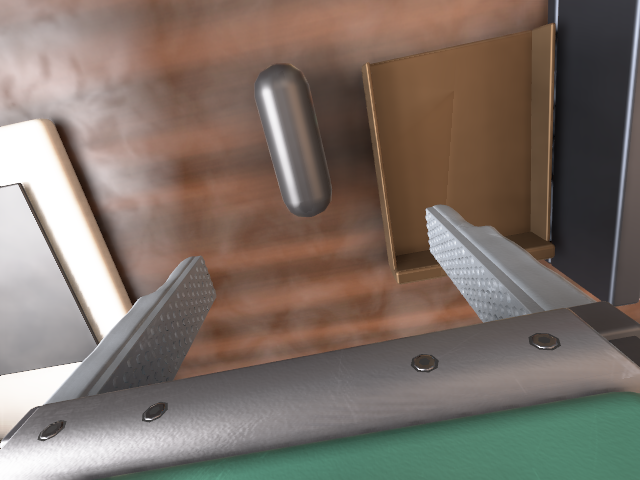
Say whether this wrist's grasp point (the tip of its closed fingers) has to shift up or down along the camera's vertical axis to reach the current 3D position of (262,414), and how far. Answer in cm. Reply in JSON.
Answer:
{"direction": "down", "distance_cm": 2.3}

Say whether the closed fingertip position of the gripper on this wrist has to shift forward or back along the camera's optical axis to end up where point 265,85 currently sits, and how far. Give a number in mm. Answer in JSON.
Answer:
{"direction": "forward", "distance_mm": 34}

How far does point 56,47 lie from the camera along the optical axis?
0.263m

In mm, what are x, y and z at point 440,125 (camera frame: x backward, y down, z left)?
(-275, -85, -89)

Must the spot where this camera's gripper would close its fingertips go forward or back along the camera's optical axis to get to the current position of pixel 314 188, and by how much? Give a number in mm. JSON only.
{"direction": "forward", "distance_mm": 55}

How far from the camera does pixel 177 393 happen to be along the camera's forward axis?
73mm

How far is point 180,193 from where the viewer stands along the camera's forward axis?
30.1 centimetres

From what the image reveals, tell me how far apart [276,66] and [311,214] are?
9.3 centimetres

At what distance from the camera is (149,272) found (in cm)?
32.6

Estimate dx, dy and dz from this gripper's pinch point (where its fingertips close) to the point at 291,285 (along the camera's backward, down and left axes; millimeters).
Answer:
(-145, 34, 24)

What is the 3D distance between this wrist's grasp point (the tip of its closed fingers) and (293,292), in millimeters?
155

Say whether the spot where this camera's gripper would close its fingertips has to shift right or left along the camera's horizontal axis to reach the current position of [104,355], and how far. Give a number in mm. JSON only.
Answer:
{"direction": "left", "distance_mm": 64}

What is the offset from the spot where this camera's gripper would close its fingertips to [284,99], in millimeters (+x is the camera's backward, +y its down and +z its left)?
(-34, -90, 19)

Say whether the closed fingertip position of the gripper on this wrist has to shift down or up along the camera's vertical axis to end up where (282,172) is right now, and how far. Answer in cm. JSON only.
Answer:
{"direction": "up", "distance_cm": 5.0}

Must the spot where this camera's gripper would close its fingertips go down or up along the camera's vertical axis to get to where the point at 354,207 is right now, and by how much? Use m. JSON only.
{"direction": "up", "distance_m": 0.034}

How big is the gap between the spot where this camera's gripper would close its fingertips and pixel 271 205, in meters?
0.130

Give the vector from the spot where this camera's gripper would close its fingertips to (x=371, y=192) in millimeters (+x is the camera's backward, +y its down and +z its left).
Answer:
(-116, -45, -43)

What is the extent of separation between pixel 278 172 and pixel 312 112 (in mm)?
43

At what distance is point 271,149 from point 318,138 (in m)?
0.031

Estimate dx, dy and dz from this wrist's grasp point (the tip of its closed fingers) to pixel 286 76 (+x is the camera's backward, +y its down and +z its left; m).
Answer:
(-0.033, -0.103, 0.018)
